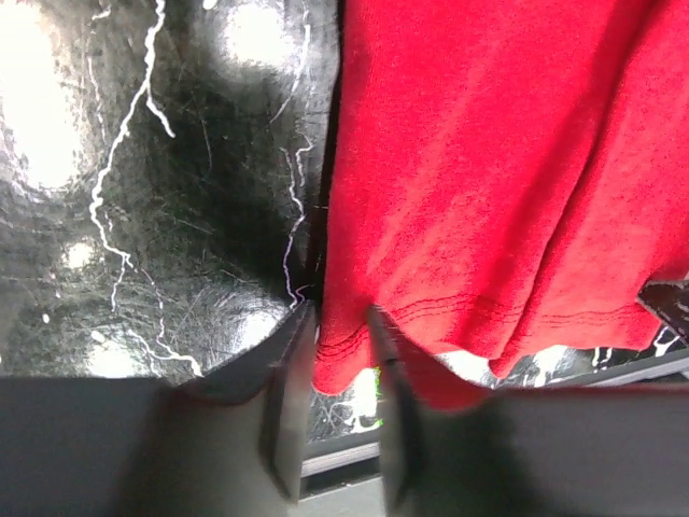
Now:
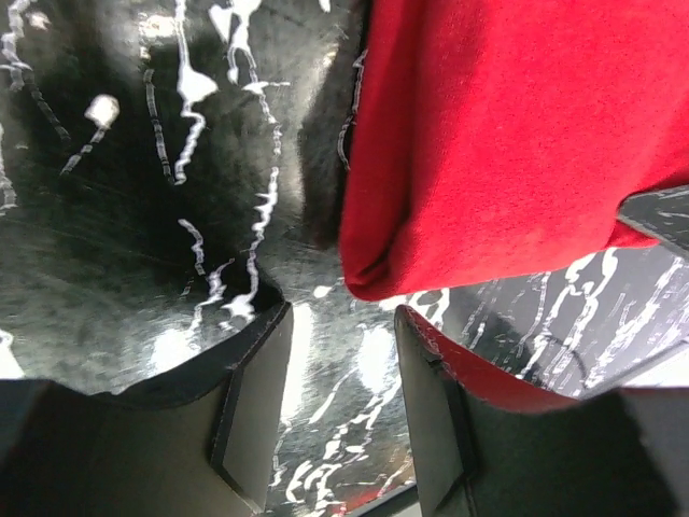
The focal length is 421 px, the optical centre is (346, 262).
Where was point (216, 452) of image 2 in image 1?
on the gripper
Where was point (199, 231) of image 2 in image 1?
moved
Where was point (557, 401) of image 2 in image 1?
on the gripper
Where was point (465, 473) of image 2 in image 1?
on the gripper
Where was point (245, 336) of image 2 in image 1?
on the gripper
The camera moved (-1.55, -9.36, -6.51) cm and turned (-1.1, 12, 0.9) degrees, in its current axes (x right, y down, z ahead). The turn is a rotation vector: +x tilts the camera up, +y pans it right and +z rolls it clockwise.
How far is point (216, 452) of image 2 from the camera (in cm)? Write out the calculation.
In image 1: it moves with the camera, so can't triangulate
Estimated depth: about 7.0 cm
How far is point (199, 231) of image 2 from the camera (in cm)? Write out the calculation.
In image 1: it moved, so can't triangulate
Estimated depth: about 11.9 cm
